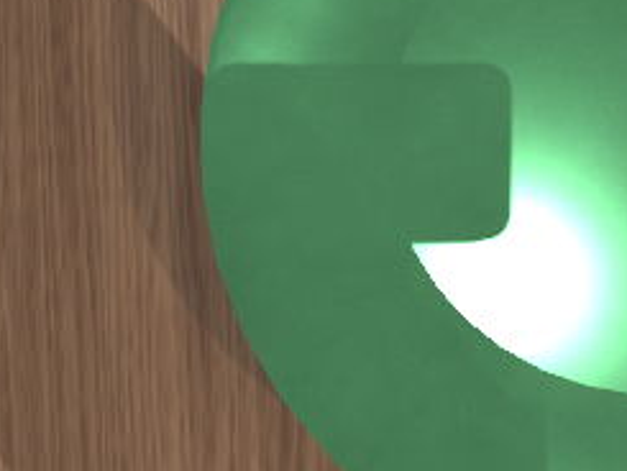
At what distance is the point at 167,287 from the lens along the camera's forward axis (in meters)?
0.237

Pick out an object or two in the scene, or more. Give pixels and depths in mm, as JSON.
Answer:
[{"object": "plate", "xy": [592, 149], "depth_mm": 216}]

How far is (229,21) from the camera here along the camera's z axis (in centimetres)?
21.6

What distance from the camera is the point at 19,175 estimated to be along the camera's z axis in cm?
24.4

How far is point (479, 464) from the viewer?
21.2cm

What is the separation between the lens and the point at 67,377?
24.2cm

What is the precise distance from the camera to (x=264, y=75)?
0.218 m
